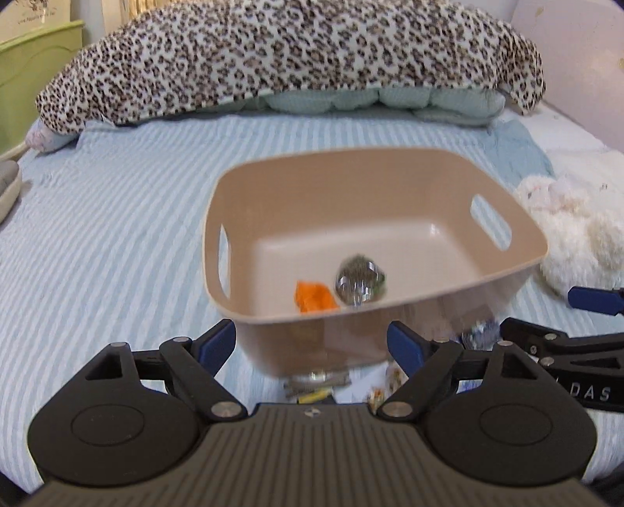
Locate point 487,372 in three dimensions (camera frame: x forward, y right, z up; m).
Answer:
(0.070, 0.052, -0.035)

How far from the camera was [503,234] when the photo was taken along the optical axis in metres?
0.366

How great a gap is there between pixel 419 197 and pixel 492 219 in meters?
0.148

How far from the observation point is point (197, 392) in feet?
0.214

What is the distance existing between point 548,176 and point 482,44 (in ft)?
1.164

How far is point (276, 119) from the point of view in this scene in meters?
0.630

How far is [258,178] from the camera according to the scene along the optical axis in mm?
301

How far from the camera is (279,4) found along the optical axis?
1.557 ft

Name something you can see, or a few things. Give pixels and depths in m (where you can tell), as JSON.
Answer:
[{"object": "grey-green shiny packet", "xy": [360, 282], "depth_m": 0.288}, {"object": "pink headboard", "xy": [577, 58]}, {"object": "beige plastic basket", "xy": [390, 183], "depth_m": 0.338}, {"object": "leopard-print blanket", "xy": [288, 51], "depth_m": 0.532}]

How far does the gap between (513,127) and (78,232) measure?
0.981 meters

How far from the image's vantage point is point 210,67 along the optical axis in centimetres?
54.9

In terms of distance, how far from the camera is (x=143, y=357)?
8.5cm

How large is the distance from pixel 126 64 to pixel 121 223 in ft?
1.682

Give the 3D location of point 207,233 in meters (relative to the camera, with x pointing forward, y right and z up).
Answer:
(0.213, -0.081, 0.016)

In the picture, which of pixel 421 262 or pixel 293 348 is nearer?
pixel 293 348

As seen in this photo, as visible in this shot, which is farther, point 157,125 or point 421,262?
point 157,125

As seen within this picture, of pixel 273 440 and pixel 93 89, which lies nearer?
pixel 273 440

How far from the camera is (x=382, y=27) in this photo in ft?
1.603
